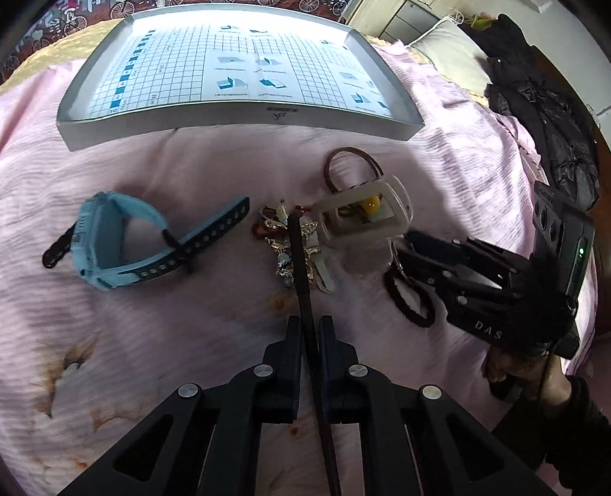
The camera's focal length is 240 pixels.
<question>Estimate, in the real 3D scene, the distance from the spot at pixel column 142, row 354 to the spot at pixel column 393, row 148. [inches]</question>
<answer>10.7 inches.</answer>
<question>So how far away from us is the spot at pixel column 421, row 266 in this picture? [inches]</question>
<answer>6.1 inches.</answer>
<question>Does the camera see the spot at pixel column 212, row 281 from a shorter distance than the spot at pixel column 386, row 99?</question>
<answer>Yes.</answer>
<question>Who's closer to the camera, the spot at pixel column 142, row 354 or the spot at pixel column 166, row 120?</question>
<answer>The spot at pixel column 142, row 354.</answer>
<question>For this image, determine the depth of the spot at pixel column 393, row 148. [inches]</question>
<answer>9.0 inches.</answer>
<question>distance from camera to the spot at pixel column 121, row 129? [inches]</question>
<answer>4.8 inches.</answer>
